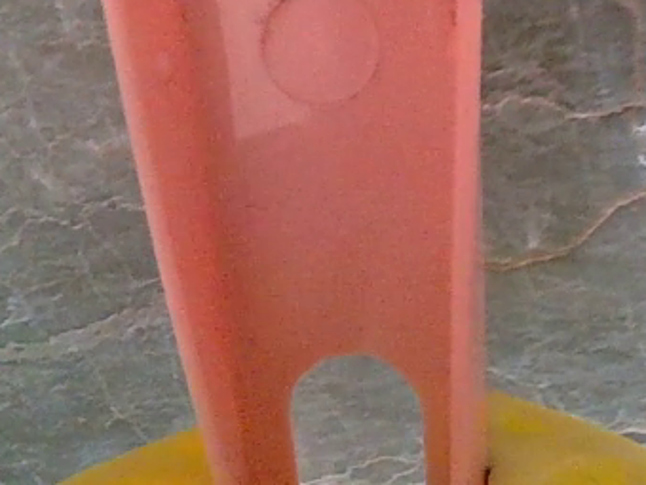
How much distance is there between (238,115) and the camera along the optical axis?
0.227 ft

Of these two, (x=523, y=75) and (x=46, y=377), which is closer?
(x=523, y=75)

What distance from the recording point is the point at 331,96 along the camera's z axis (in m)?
0.067

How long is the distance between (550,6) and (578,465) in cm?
4.9

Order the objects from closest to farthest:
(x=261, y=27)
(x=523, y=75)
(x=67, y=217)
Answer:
1. (x=261, y=27)
2. (x=523, y=75)
3. (x=67, y=217)

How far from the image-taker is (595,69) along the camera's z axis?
0.084m

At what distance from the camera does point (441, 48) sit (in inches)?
2.49

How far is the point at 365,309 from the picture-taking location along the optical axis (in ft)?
0.251

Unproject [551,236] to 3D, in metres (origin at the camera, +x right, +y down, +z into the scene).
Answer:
(0.030, -0.001, 0.098)

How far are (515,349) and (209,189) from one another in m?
0.057

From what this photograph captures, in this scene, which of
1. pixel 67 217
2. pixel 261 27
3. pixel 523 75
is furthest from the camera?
pixel 67 217

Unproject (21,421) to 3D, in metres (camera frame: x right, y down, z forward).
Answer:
(-0.052, 0.030, 0.135)

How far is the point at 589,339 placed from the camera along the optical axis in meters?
0.106

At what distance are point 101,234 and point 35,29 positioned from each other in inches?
1.20

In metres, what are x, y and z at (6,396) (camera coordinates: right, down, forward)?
(-0.053, 0.026, 0.132)

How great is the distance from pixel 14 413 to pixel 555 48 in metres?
0.107

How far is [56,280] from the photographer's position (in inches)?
4.54

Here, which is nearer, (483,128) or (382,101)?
(382,101)

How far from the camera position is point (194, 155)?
70mm

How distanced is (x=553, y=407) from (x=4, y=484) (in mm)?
100

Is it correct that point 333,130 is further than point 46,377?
No

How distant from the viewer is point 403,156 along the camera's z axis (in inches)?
2.70

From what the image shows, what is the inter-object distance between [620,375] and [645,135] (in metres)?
0.038
